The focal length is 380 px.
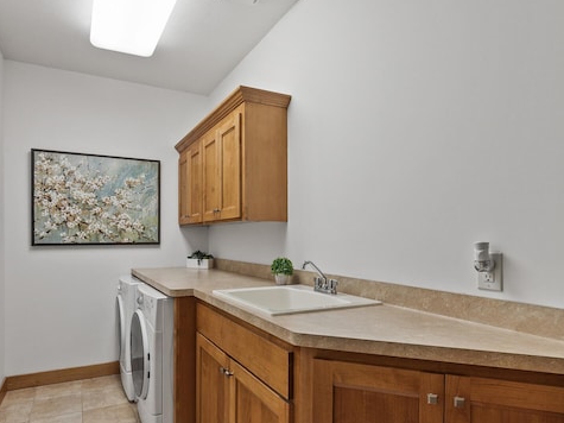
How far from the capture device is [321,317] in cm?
140

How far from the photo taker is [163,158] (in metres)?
3.53

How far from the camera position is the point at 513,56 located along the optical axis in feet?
4.31

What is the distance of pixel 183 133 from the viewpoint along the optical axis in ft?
12.1

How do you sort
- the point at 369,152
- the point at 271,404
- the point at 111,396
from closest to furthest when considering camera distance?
the point at 271,404, the point at 369,152, the point at 111,396

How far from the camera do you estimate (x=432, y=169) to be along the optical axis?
1554mm

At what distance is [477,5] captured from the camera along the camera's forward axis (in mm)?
1428

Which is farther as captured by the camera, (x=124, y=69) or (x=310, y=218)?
(x=124, y=69)

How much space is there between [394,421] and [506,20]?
1323 millimetres

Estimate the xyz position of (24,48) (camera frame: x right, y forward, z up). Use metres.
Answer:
(-1.97, 2.78, 1.25)

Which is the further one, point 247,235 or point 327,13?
point 247,235

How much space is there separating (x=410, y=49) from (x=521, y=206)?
81 cm

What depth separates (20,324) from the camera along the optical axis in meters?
2.84

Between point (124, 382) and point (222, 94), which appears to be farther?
point (222, 94)

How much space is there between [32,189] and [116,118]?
3.10 ft

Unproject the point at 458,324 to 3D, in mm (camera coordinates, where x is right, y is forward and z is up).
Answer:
(597, 1317, -388)

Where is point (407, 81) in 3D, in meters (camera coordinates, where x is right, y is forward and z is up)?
(0.53, 1.67, 0.55)

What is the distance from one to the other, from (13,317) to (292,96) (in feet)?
9.03

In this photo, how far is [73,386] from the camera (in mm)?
2868

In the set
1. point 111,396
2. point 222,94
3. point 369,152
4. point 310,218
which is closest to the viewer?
point 369,152

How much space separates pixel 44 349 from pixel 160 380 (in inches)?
62.2

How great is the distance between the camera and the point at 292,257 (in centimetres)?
239

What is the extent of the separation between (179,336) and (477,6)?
2001 mm
